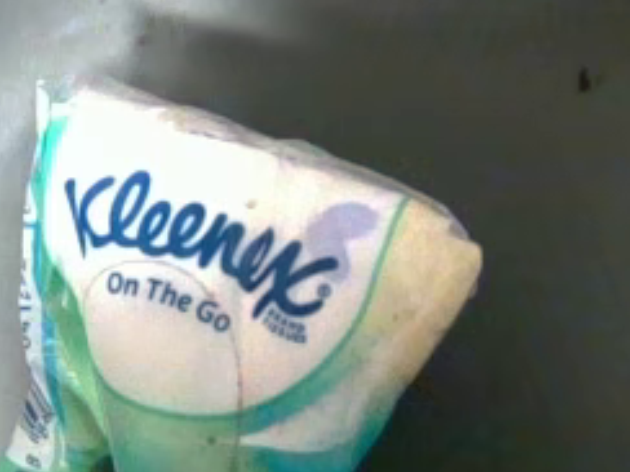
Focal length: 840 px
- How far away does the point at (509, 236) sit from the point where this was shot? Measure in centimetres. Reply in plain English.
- About 10.6 centimeters from the camera.
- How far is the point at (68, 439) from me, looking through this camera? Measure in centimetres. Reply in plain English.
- The camera is 7.5 centimeters from the point at (68, 439).
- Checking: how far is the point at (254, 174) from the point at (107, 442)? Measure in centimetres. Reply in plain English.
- Close to 2.8 centimeters.
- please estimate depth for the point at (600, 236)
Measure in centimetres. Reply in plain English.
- Estimated at 10.5 centimeters.
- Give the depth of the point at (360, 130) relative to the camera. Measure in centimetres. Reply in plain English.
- It's roughly 10.8 centimeters from the lens.
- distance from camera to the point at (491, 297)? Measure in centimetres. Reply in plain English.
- Around 10.6 centimeters.
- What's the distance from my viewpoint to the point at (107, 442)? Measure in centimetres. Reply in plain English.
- It's roughly 7.5 centimeters from the lens.
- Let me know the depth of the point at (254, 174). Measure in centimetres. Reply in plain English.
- I'd estimate 7.2 centimeters.
